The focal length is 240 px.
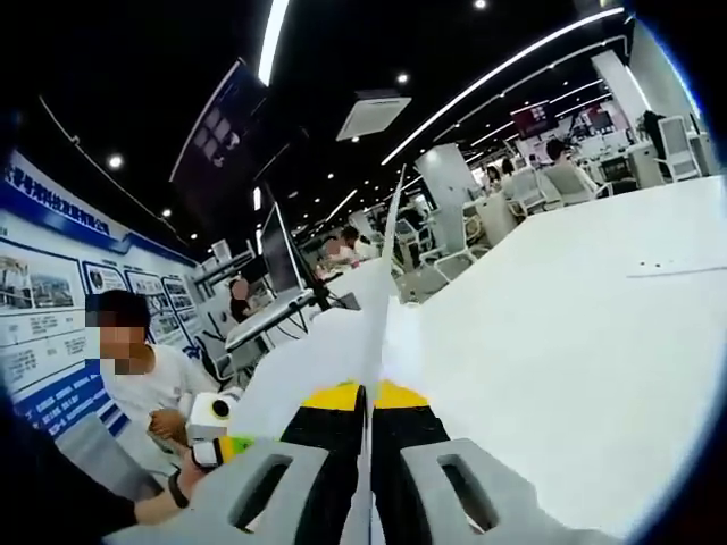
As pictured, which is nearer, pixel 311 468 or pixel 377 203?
pixel 311 468

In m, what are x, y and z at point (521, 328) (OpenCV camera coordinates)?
(0.221, 0.074, 0.277)

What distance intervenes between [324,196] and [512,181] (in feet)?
12.20

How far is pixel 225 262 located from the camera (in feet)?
13.55

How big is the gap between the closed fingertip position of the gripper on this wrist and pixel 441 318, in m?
0.35

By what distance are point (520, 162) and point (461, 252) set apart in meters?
2.96

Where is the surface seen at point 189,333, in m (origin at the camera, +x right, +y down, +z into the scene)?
(-2.573, 0.842, 2.764)

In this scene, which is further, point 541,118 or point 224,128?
point 541,118

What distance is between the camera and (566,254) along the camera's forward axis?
0.37 meters

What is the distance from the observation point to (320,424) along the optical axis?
3.14 inches

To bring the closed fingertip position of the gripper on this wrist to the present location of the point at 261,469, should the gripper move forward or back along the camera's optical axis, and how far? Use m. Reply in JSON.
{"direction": "back", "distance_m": 0.065}

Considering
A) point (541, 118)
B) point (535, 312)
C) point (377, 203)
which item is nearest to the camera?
point (535, 312)

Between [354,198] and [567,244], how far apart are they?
488.5cm

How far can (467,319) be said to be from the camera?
38.9 cm

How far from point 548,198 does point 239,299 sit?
457.3 centimetres

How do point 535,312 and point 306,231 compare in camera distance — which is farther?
point 306,231

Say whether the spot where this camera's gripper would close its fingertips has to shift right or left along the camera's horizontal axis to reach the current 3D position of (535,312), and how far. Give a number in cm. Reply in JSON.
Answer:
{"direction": "right", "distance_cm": 24.4}

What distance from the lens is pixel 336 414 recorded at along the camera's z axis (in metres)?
0.09

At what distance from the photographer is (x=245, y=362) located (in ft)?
7.45

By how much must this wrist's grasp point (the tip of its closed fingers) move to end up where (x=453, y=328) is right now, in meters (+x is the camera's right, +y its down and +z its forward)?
(0.143, 0.035, 0.257)

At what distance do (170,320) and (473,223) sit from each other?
4351 mm

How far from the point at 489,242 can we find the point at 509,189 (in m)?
0.88

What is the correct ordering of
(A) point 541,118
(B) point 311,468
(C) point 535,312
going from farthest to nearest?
(A) point 541,118 → (C) point 535,312 → (B) point 311,468

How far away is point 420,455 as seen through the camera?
69mm

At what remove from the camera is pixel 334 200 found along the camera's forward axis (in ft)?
16.27

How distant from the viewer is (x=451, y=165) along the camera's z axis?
4999mm

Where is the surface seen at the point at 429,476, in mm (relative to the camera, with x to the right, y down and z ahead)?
(23, 71, 61)
